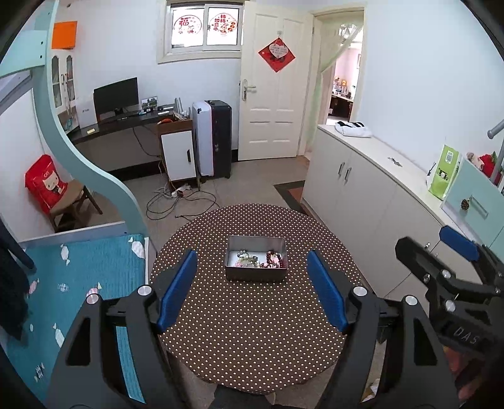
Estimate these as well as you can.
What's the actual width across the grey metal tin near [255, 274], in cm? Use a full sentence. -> The real width of the grey metal tin near [255, 274] is roughly 15.1 cm.
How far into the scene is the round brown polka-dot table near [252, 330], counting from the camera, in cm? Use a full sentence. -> The round brown polka-dot table near [252, 330] is at a depth of 34.1 cm.
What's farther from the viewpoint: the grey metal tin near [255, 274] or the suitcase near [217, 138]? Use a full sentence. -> As for the grey metal tin near [255, 274] and the suitcase near [217, 138], the farther away is the suitcase.
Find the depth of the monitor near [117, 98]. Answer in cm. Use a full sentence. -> Relative to the camera, the monitor near [117, 98] sits at a depth of 129.8 cm.
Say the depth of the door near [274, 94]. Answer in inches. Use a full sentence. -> The z-distance from the camera to the door near [274, 94] is 73.5 in.
